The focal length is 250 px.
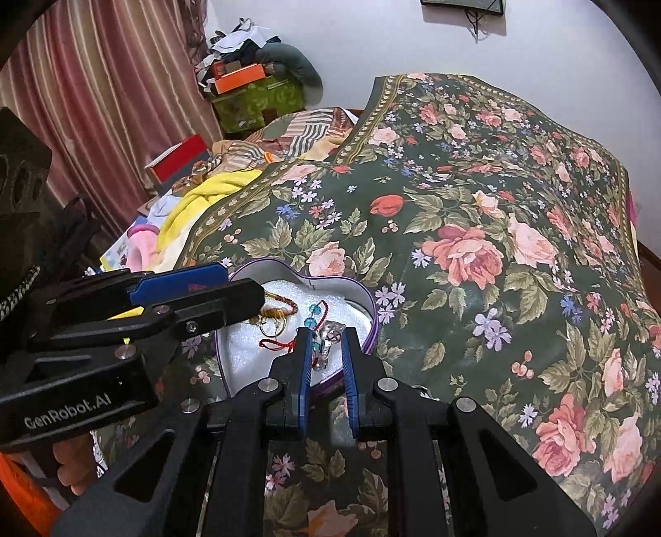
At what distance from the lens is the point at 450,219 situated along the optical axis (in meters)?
0.178

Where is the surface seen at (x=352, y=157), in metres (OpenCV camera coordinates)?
(0.052, -0.202, 0.412)

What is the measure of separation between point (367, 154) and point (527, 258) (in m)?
0.332

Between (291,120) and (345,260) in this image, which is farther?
(291,120)

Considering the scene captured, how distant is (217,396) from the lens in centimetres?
14.5

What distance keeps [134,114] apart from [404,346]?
1.792 meters

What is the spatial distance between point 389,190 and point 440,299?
11.0cm

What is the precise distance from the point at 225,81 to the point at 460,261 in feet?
4.861

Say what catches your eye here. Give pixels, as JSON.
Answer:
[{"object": "blue-beaded charm", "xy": [320, 331]}]

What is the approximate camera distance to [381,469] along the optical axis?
10.8 cm

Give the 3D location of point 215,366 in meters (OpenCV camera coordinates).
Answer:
(-0.074, 0.065, 0.160)

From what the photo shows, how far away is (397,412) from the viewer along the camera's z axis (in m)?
0.062

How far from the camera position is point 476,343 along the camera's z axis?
13.1 centimetres

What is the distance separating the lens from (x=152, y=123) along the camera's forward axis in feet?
3.721

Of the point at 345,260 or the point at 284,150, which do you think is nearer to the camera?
the point at 345,260

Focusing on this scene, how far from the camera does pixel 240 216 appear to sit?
9.79 inches

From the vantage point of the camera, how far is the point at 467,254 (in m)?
0.158

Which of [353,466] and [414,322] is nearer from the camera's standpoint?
[353,466]
